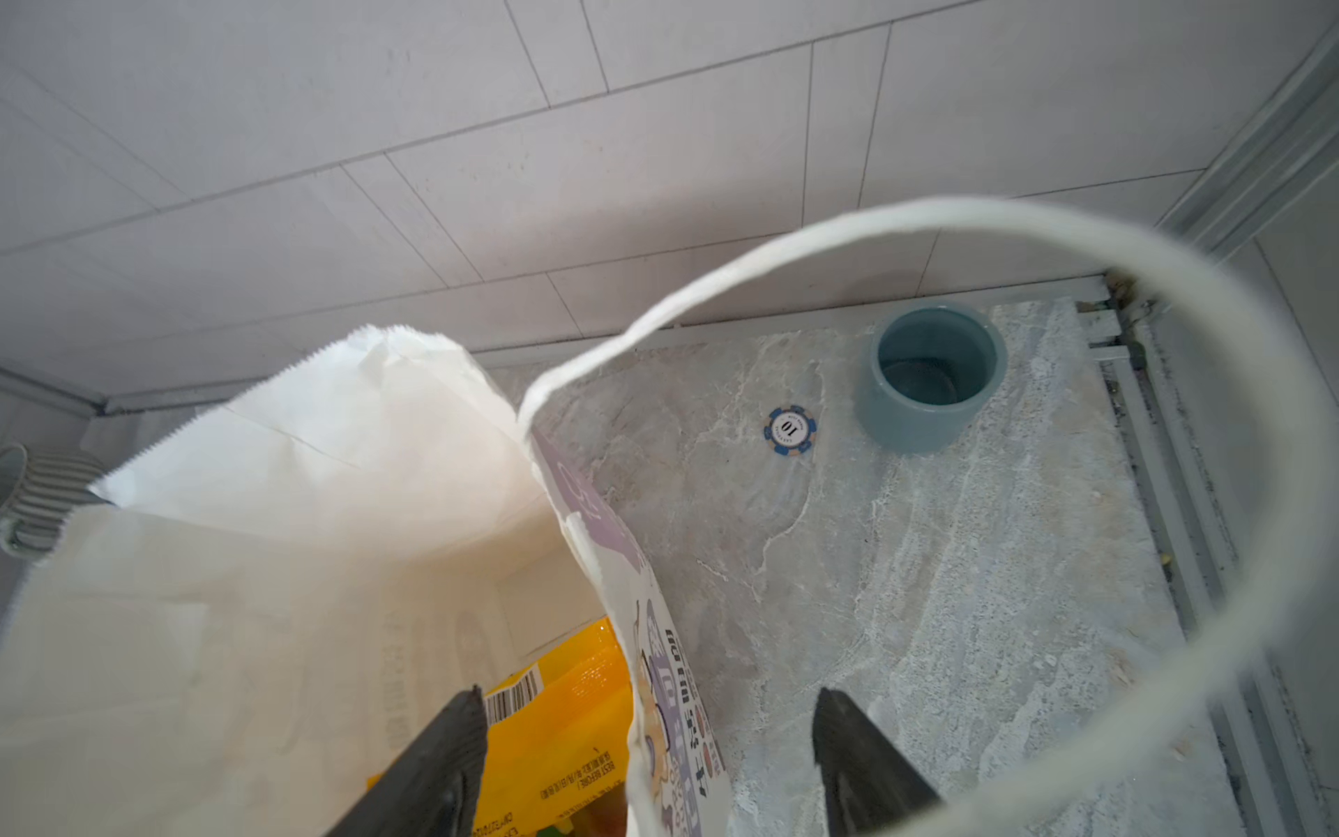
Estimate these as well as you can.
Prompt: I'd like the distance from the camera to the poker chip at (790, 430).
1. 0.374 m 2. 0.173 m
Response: 1. 0.374 m

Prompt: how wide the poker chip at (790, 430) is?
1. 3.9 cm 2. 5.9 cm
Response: 1. 3.9 cm

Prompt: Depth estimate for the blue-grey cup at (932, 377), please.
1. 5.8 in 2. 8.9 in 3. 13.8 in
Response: 3. 13.8 in

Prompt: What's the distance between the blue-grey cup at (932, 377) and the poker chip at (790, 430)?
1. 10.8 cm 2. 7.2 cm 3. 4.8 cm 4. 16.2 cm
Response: 1. 10.8 cm

